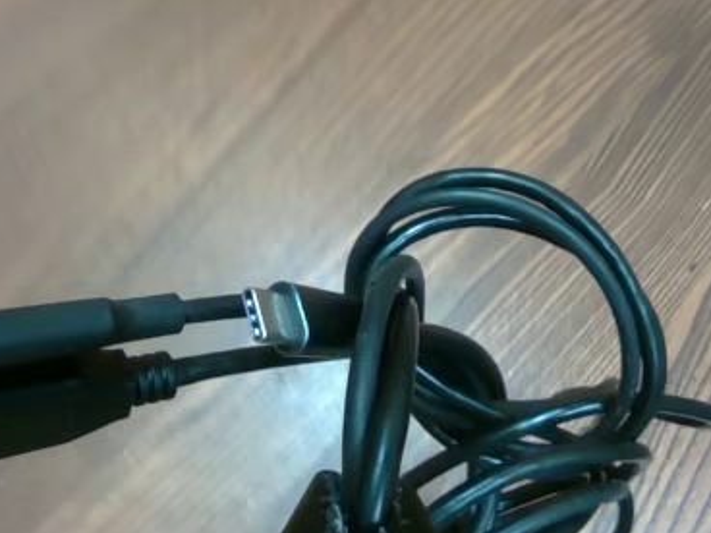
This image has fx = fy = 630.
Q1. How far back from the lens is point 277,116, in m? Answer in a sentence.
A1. The distance between the lens and point 277,116 is 0.383 m.

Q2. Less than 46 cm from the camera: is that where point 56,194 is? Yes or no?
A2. Yes

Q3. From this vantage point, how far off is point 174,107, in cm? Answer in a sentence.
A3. The distance from the camera to point 174,107 is 38.7 cm.

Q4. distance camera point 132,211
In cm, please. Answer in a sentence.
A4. The range from the camera to point 132,211 is 36.0 cm.

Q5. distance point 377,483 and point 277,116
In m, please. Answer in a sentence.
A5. The actual distance between point 377,483 and point 277,116 is close to 0.327 m.

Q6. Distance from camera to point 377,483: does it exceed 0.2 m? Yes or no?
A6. No

